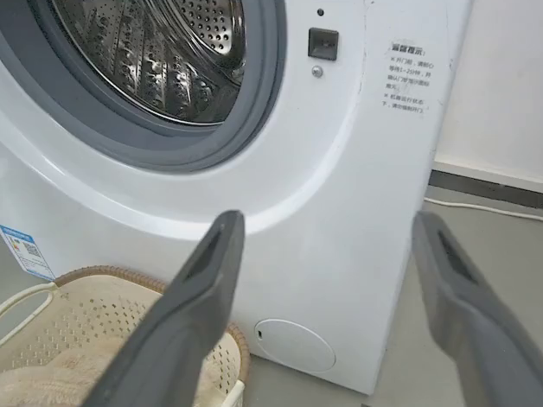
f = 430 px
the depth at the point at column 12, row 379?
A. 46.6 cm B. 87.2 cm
A
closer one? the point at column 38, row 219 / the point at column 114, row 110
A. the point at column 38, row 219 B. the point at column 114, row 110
B
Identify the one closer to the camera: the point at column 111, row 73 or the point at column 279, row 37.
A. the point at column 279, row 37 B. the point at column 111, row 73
A
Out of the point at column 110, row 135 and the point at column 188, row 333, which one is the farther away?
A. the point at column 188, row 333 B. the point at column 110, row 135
B
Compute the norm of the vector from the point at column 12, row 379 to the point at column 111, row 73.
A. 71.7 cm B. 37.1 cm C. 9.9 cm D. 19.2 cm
B
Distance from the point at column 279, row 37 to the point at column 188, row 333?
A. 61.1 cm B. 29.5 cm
B
